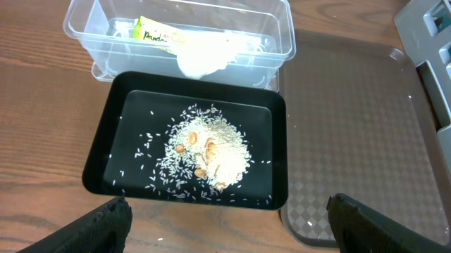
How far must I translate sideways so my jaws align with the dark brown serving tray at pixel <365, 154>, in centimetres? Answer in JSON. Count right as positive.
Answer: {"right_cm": 23.9}
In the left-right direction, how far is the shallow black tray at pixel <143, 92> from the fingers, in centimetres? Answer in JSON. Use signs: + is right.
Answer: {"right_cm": -14.1}
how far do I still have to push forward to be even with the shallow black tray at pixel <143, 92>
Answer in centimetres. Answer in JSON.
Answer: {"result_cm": 29.8}
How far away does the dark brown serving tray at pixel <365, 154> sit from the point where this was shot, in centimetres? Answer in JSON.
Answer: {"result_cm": 39.4}
